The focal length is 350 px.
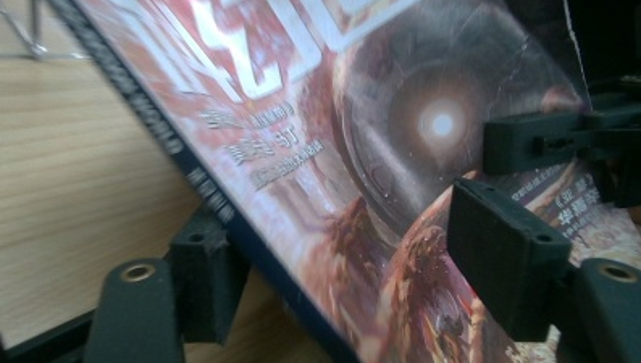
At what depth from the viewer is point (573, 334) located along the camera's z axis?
0.064 meters

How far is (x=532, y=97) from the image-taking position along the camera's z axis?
6.14 inches

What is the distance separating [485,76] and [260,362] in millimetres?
147

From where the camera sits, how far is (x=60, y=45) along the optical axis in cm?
19.0

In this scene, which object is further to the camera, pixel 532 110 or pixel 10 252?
pixel 532 110

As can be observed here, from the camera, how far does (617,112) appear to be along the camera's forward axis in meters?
0.149

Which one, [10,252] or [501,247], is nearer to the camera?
[501,247]

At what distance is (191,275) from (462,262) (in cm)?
6.8

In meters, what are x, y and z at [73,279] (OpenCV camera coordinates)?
(-0.085, 0.034, 0.119)

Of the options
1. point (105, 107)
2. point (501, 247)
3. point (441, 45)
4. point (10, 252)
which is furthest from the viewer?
point (105, 107)

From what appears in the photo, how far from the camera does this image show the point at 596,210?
6.45 inches

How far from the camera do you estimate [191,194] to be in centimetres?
16.4

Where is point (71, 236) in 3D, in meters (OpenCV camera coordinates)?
(-0.092, 0.020, 0.128)

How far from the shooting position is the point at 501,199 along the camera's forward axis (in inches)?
3.38

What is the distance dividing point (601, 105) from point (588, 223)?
0.197 ft

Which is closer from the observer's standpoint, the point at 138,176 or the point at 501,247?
the point at 501,247

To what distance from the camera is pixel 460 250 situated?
3.70 inches

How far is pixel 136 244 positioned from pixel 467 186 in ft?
0.400

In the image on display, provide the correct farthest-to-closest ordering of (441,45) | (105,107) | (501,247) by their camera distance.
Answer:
(105,107) > (441,45) > (501,247)

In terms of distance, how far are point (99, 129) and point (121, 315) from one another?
0.458ft

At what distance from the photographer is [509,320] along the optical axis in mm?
74

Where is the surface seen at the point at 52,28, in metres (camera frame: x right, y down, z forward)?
(-0.152, -0.087, 0.196)
